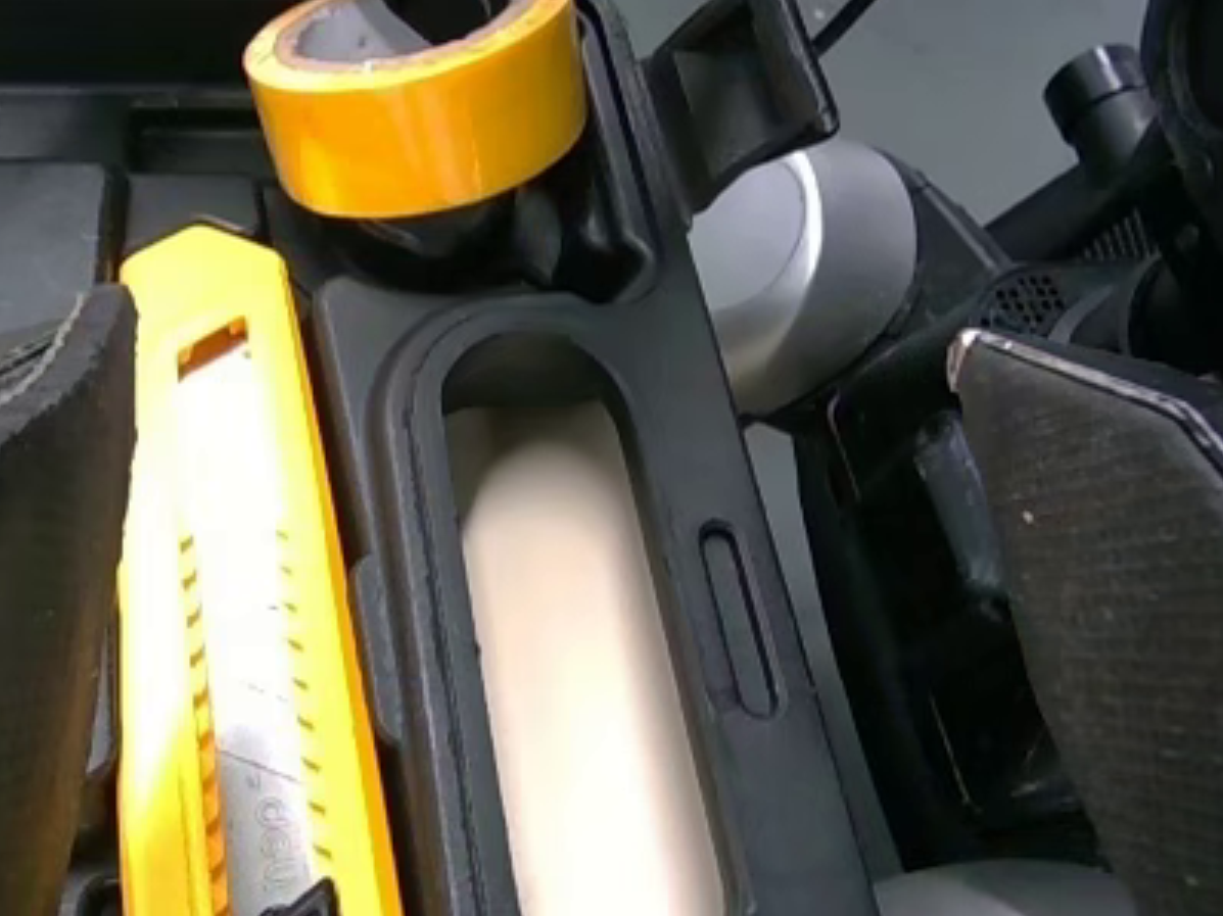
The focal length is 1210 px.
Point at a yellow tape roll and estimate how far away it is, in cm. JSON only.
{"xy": [415, 93], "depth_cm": 16.5}
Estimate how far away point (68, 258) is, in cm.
17.8
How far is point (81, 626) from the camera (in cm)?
8.3
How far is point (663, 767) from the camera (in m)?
0.152
